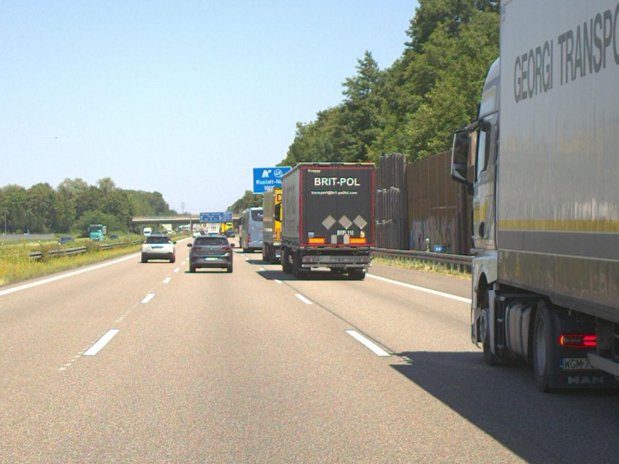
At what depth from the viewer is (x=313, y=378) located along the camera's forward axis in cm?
1868

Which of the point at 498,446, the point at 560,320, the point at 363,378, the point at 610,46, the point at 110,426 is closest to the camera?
the point at 498,446

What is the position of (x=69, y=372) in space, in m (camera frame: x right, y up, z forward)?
(-2.54, -1.48, 19.00)

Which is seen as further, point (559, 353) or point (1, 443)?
point (559, 353)

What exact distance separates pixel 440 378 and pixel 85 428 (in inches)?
228

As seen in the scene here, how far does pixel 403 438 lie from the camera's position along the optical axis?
13397 millimetres

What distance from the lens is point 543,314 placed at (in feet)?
59.6

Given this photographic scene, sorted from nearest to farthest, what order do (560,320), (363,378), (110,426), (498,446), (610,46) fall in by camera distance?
(498,446), (110,426), (610,46), (560,320), (363,378)

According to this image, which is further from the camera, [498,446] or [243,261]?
[243,261]

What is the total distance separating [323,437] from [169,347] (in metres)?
10.2

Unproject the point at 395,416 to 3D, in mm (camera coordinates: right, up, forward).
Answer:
(710, -1520, 14948)

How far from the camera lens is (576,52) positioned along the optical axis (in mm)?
16330

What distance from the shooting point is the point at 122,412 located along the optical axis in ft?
49.3

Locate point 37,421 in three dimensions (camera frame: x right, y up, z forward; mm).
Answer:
(-2164, -1499, 14269)

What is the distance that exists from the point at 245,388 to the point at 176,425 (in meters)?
3.40

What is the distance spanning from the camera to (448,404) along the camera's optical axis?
626 inches

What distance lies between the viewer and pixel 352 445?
12.8 meters

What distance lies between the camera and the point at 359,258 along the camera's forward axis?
2377 inches

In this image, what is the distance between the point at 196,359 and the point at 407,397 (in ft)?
17.1

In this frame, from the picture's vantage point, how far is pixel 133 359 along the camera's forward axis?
21056 mm

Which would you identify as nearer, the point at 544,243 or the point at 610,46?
the point at 610,46

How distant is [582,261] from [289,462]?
5.10m

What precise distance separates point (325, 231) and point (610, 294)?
44950 millimetres
